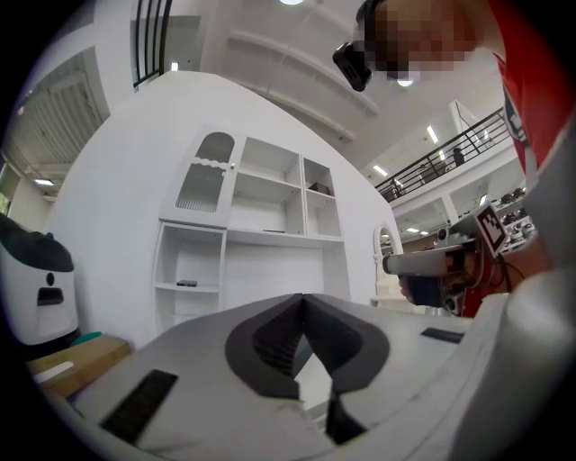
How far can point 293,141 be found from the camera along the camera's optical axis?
1.300 m

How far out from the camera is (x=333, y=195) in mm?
931

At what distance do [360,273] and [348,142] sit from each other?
18.952ft

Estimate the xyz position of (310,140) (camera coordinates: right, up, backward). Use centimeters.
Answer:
(23.3, 106.5, -145.6)

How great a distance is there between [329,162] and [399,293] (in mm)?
1575

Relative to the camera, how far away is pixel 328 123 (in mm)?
4068

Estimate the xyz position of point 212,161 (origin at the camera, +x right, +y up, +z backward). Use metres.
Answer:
(-0.388, 0.334, -0.574)

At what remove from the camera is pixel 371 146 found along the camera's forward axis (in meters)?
4.310

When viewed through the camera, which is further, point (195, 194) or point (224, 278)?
point (224, 278)

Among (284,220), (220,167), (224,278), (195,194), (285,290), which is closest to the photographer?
(195,194)

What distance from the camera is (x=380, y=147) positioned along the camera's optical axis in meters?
4.032

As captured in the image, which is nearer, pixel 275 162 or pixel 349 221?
pixel 275 162

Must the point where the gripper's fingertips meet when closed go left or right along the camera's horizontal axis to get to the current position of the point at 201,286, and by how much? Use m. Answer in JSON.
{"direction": "left", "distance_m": 0.360}

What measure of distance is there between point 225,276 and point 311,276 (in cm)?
56.7

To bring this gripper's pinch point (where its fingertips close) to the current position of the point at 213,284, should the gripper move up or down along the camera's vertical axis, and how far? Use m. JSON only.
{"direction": "down", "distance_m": 0.238}

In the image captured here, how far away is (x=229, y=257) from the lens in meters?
0.722

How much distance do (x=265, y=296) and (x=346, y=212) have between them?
3.438 feet

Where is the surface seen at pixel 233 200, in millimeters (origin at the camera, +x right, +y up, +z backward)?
(-373, 186, -822)

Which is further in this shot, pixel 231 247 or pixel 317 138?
pixel 317 138

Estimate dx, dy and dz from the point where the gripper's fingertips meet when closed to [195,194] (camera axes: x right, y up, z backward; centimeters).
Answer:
(-43.0, 20.9, -40.6)

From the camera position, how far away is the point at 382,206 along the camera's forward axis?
1771 mm

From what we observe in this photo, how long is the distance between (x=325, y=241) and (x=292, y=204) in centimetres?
31.6

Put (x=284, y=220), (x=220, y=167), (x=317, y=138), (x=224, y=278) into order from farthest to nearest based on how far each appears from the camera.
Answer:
(x=317, y=138) > (x=284, y=220) > (x=224, y=278) > (x=220, y=167)

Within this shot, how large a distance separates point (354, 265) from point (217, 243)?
1093 millimetres

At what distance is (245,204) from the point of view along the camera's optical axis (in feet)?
2.802

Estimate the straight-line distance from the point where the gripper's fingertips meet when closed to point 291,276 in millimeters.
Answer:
792

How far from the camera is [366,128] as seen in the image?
4233 millimetres
